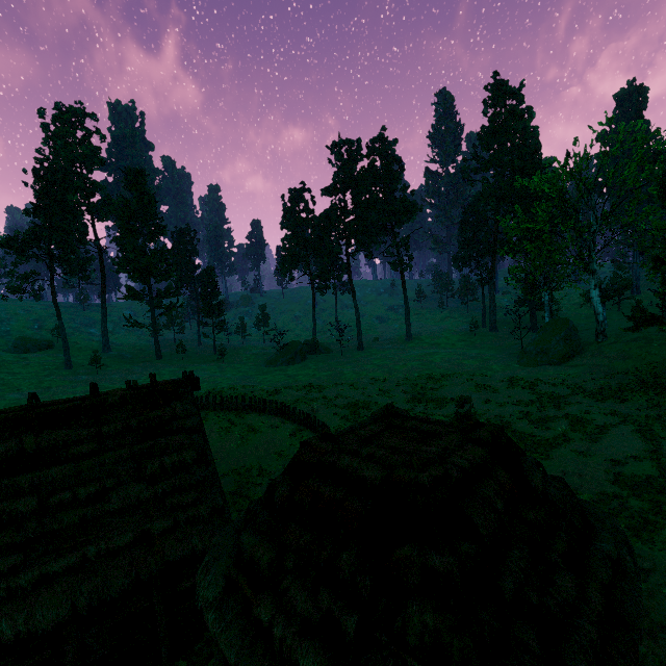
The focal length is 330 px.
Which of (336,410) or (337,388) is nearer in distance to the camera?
(336,410)

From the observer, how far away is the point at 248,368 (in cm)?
5294

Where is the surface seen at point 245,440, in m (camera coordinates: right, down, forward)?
(-6.40, 7.83, 24.22)

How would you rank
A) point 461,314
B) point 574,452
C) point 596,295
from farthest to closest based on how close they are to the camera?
1. point 461,314
2. point 596,295
3. point 574,452

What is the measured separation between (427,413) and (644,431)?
12.7 meters

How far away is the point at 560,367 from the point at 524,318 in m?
35.4

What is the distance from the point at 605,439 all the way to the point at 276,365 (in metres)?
40.1

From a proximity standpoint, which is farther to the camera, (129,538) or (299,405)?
(299,405)

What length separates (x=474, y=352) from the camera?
156 ft

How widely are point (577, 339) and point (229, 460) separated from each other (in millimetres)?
37977

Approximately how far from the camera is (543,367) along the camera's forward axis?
3616 centimetres

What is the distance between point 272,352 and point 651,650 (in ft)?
195

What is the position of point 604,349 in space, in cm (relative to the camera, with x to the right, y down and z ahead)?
(2849, 170, 3500)

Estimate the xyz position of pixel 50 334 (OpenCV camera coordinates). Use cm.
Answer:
(-5647, 31, 6656)

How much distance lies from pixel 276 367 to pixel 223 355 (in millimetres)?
13591

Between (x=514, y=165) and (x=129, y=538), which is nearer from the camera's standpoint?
(x=129, y=538)

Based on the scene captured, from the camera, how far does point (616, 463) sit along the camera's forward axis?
635 inches

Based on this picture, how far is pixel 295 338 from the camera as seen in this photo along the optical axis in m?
77.5

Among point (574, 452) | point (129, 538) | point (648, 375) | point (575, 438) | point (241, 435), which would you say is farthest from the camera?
point (648, 375)

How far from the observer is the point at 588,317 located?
6241 cm

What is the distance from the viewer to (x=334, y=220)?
53.3 meters

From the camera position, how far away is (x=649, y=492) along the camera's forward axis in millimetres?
13711

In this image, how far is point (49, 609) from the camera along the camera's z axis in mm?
8320
